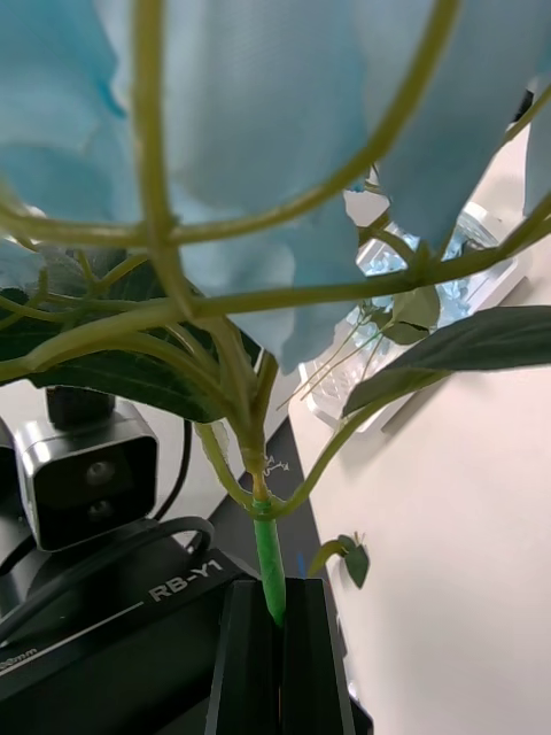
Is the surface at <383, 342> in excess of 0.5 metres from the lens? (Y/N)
Y
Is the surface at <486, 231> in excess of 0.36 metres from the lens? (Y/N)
Y
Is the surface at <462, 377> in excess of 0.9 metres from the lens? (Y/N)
N
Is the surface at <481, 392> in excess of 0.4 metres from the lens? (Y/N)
Y
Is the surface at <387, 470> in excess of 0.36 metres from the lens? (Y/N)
Y
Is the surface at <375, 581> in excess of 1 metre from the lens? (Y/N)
N
